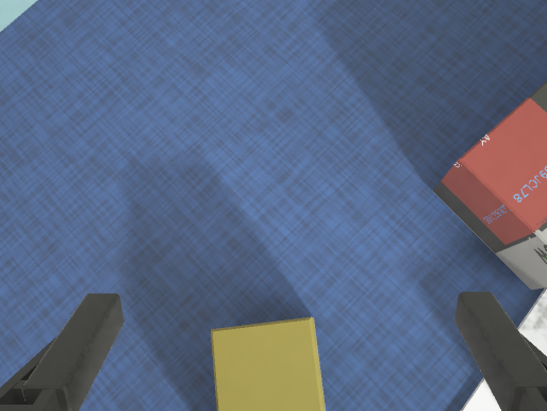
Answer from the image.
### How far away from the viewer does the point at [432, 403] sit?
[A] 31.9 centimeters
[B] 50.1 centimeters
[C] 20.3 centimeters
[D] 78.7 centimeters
C

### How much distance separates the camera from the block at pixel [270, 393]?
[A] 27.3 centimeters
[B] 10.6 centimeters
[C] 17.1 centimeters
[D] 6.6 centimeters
C

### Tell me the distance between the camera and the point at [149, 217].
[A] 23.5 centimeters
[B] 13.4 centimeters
A

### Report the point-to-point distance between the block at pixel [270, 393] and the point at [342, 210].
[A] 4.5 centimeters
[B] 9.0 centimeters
B

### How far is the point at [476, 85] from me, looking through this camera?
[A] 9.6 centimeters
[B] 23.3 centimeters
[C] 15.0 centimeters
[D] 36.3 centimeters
B

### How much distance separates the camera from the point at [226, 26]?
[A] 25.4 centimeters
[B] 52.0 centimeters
A

